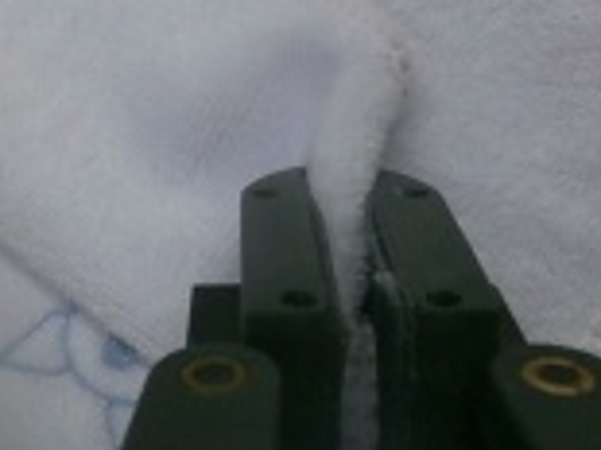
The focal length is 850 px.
The depth at the surface at (63, 362) is 11 cm.
The real-world distance between the surface at (195, 389) and the surface at (284, 168) is approximately 5 cm.
The surface at (284, 168) lies at roughly 11 cm from the camera.
The distance between the lens and the surface at (599, 420) is 7 cm.
The surface at (195, 389) sits 7 cm from the camera.
From the camera's viewpoint, the farther of the surface at (180, 257) and the surface at (215, 362) is the surface at (180, 257).
The image puts the surface at (63, 397) at a depth of 11 cm.
The distance from the surface at (215, 362) to the surface at (180, 257) is 4 cm.
